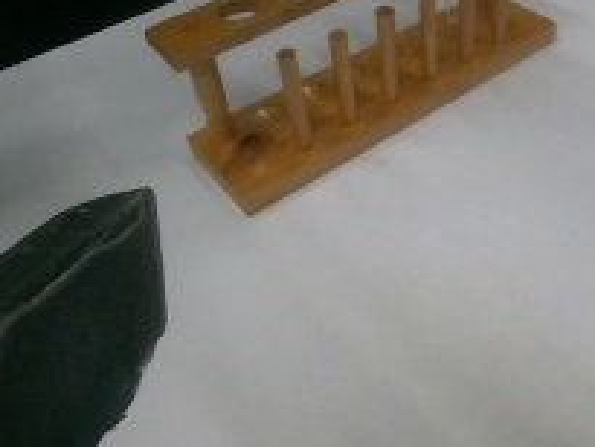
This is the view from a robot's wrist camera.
whether the surface at column 410, row 349 is farther from the viewer than the surface at column 570, row 108
no

whether the surface at column 497, row 24 is farther from the viewer than the surface at column 18, row 91
no

How far off is the surface at column 367, row 114 from whoever took this picture in cm?
35.5

